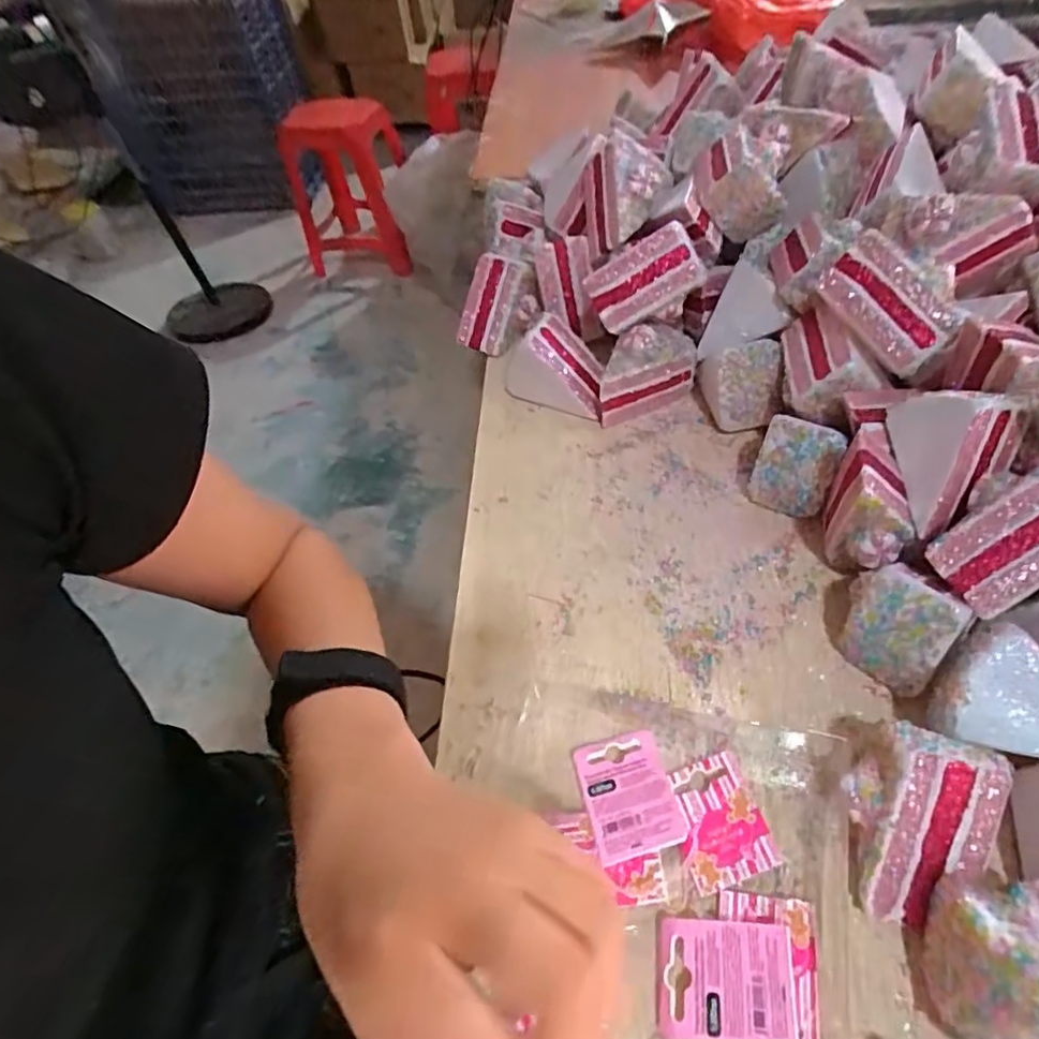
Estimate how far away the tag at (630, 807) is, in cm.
32.5
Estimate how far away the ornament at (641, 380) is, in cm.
50.7
